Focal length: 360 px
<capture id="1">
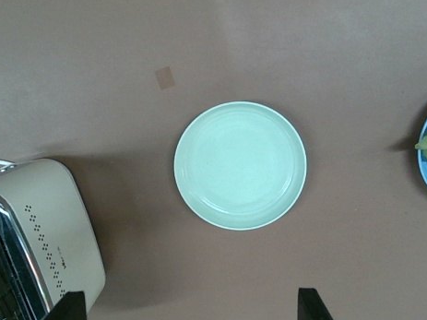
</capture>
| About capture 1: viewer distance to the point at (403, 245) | 57.6 centimeters |
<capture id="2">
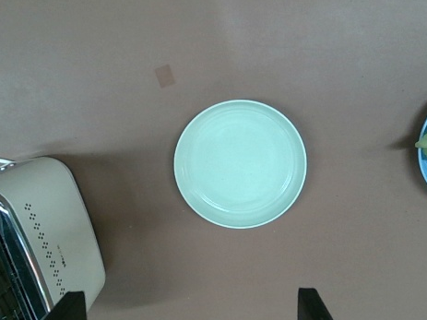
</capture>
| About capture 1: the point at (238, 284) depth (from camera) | 60.6 centimeters |
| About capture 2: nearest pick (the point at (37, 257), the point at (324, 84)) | the point at (37, 257) |
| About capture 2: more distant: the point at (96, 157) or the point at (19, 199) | the point at (96, 157) |
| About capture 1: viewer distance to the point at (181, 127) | 55.3 centimeters |
